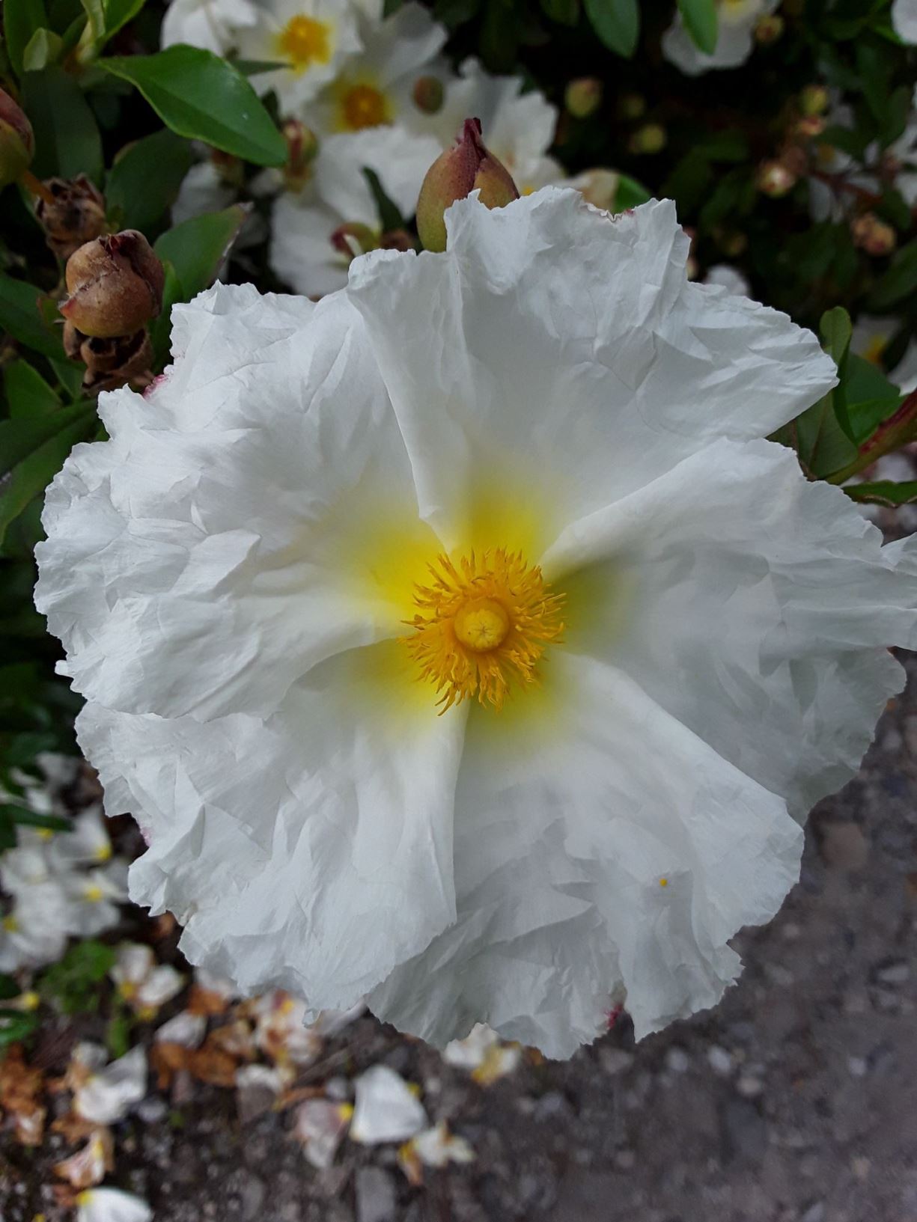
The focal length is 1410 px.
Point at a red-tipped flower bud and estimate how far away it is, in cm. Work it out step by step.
Location: (461, 183)
Endpoints: (421, 239), (486, 150)
Size in pixels = √((486 - 421)² + (239 - 150)²) = 110 px
Actual size ≈ 1.1 cm
Depth = focal length × actual size / size in pixels = 1410 × 1.1 / 110 = 14.1 cm
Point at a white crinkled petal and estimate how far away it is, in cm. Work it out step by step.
Location: (570, 356)
Endpoints: (376, 349), (834, 367)
Size in pixels = √((834 - 376)² + (367 - 349)²) = 458 px
Actual size ≈ 4.2 cm
Depth = focal length × actual size / size in pixels = 1410 × 4.2 / 458 = 12.9 cm
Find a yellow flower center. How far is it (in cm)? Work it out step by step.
Location: (482, 625)
Endpoints: (438, 703), (526, 563)
Size in pixels = √((526 - 438)² + (703 - 563)²) = 165 px
Actual size ≈ 1.7 cm
Depth = focal length × actual size / size in pixels = 1410 × 1.7 / 165 = 14.5 cm
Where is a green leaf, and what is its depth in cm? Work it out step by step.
Location: (204, 100)
Endpoints: (104, 59), (285, 152)
Size in pixels = √((285 - 104)² + (152 - 59)²) = 203 px
Actual size ≈ 2.4 cm
Depth = focal length × actual size / size in pixels = 1410 × 2.4 / 203 = 16.7 cm
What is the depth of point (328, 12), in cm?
20.6
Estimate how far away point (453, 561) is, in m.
0.147
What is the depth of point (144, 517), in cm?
12.6
